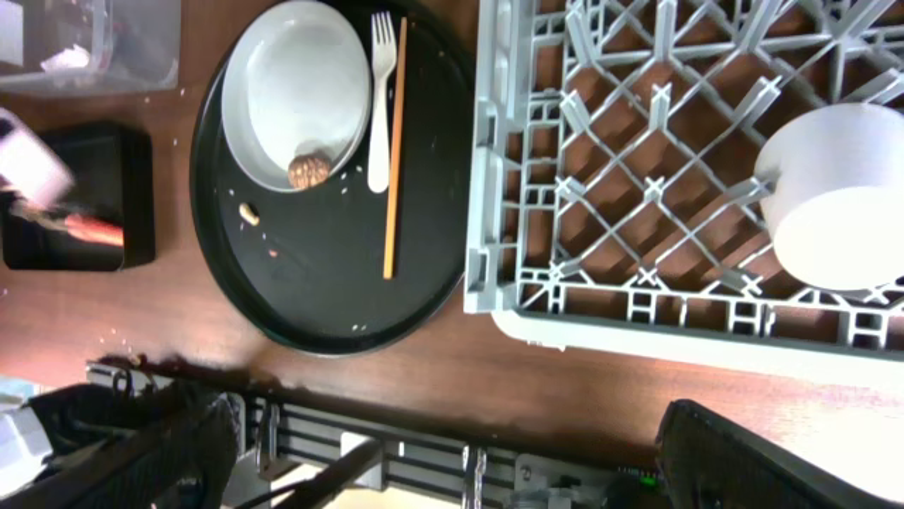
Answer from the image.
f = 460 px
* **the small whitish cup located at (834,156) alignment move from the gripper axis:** right 0.190 m, up 0.022 m
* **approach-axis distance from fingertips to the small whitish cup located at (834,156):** 0.154 m
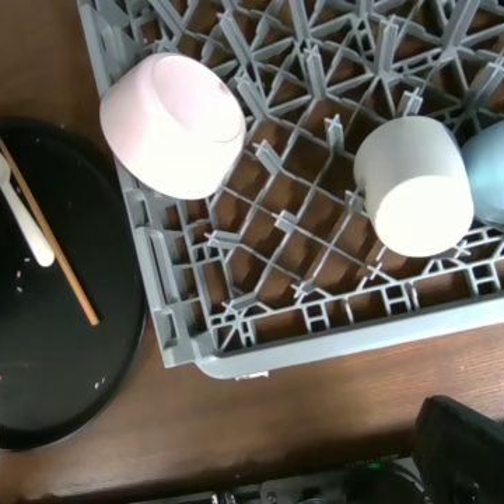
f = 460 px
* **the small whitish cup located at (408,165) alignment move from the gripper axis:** right 0.124 m, up 0.002 m
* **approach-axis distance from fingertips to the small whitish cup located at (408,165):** 0.207 m
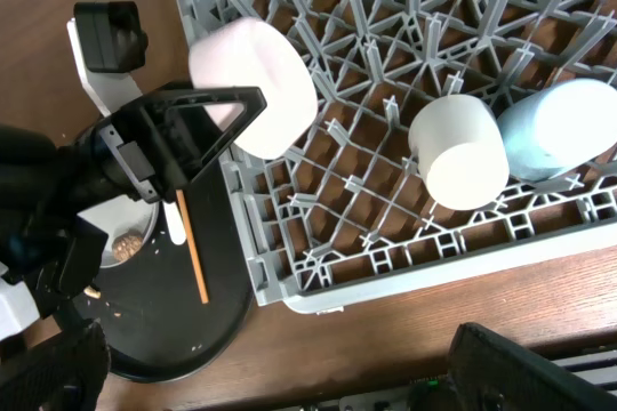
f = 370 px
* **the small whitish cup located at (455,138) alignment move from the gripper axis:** right 0.130 m, up 0.001 m
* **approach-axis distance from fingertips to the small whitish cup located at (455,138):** 0.201 m
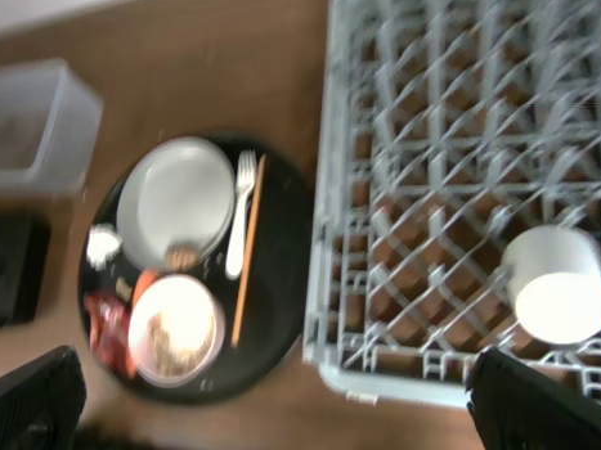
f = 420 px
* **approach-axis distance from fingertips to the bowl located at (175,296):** 0.360 m
